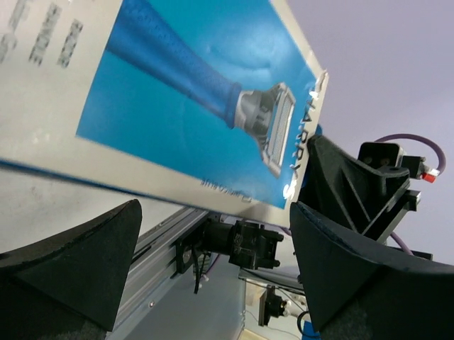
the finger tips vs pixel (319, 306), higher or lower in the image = higher
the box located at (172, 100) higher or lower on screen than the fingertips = higher
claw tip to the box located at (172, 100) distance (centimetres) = 7
